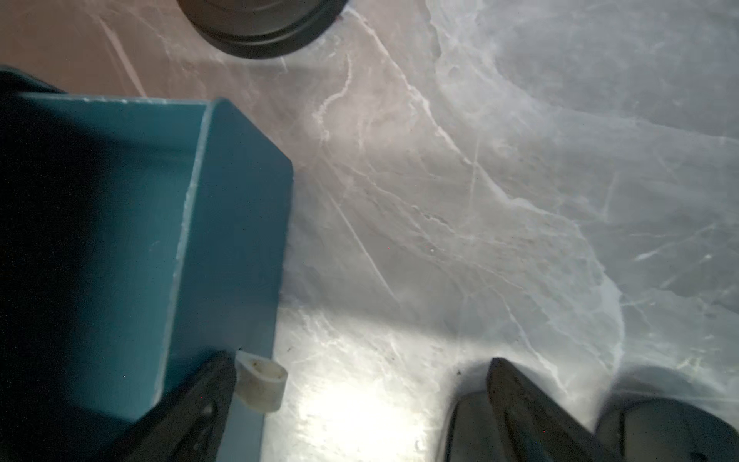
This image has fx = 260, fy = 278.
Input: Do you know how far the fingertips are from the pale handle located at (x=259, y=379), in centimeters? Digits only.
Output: 4.1
